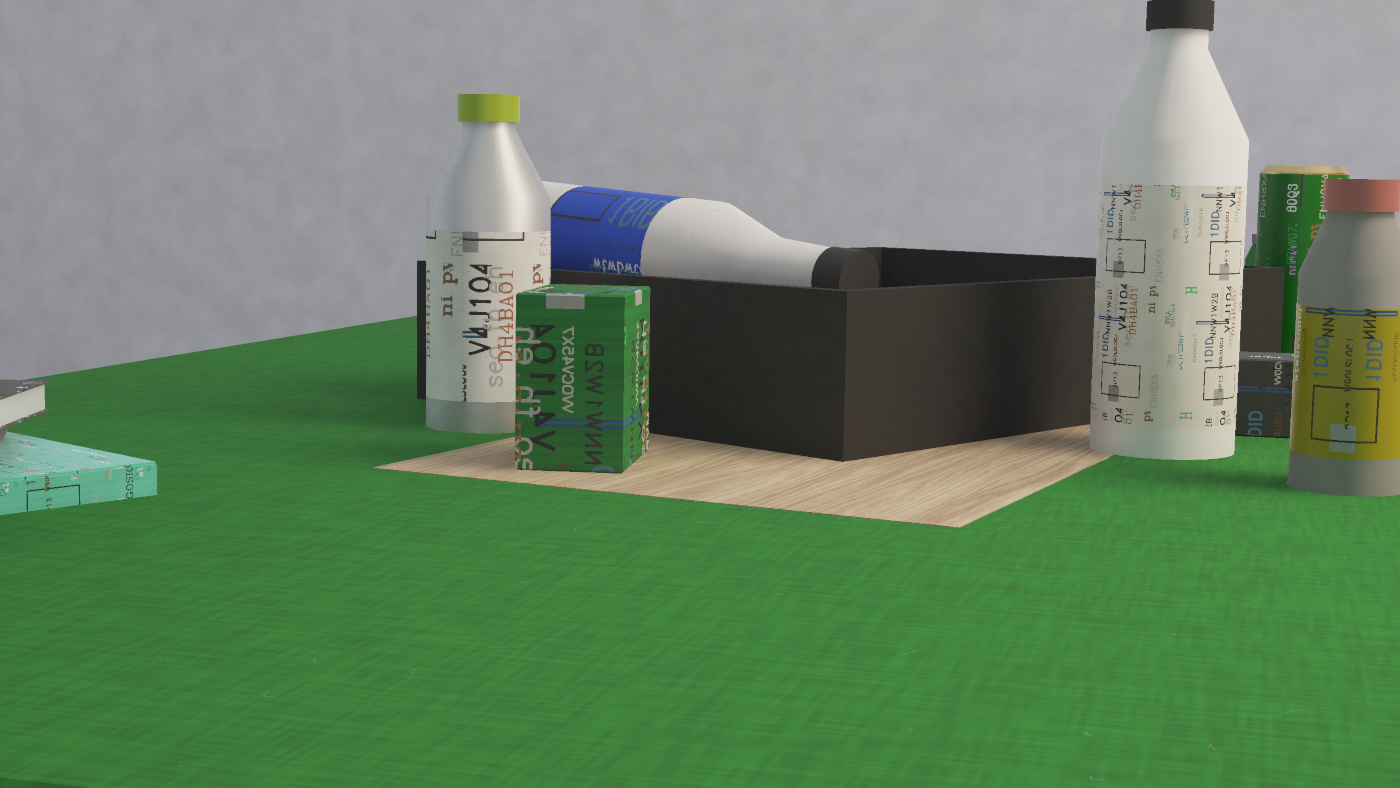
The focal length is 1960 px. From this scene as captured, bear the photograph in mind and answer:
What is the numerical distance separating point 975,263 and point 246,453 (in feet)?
1.894

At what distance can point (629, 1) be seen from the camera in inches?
139.93

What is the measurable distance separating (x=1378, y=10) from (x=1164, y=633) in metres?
2.785

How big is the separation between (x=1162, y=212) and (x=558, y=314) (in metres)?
0.275

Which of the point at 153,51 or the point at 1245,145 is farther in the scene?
the point at 153,51

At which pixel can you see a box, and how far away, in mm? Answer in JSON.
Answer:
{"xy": [582, 377], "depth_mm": 813}

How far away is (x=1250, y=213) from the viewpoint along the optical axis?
3188 millimetres

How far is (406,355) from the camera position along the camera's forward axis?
51.32 inches

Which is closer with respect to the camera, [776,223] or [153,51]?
[776,223]

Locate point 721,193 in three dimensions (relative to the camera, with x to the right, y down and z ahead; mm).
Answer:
(39, -361, 3526)

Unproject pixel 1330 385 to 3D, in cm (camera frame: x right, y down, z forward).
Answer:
(25.5, -0.3, 79.0)

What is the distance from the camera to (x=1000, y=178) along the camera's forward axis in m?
3.335

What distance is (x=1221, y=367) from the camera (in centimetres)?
88.3

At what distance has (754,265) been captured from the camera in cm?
94.4

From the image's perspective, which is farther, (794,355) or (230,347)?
(230,347)

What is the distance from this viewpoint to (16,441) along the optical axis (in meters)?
0.795

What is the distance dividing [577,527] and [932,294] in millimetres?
266

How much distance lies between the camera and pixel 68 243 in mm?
4075
